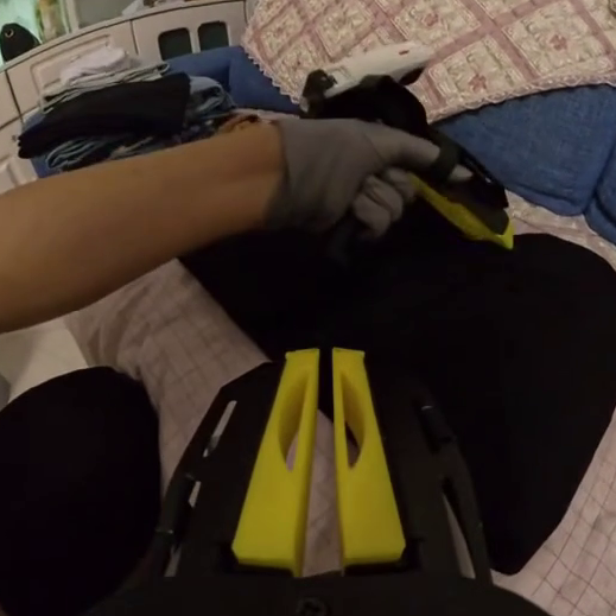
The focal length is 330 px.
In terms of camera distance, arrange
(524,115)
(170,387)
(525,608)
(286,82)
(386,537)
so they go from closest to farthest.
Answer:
(525,608), (386,537), (170,387), (524,115), (286,82)

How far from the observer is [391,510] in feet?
0.20

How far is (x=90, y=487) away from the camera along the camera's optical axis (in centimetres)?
21.0

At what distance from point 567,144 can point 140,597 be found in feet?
2.27

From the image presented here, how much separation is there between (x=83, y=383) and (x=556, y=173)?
725mm

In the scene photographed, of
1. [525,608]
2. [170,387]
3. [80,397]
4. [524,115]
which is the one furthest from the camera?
[524,115]

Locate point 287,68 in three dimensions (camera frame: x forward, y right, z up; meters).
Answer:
(0.780, -0.064, 0.643)

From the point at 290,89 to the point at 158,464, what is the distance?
90.2cm

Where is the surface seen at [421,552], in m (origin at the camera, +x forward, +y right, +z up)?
(0.051, 0.022, -0.047)

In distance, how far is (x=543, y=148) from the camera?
0.45 meters

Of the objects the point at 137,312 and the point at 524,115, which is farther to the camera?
the point at 524,115

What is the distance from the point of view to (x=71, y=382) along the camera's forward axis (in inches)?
10.24

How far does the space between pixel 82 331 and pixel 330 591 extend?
478 millimetres

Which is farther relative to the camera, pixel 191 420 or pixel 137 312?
pixel 137 312

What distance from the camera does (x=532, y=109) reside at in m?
0.44

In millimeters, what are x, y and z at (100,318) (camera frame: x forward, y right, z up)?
(393, -272, -6)

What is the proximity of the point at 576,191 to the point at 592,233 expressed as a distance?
0.08m

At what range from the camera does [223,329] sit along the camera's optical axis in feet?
1.10

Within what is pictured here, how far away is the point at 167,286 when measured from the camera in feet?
1.29

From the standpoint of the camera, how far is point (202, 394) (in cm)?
28.8

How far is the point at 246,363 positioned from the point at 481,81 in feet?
1.98

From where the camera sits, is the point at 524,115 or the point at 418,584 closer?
the point at 418,584

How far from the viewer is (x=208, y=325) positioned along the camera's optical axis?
34.2cm
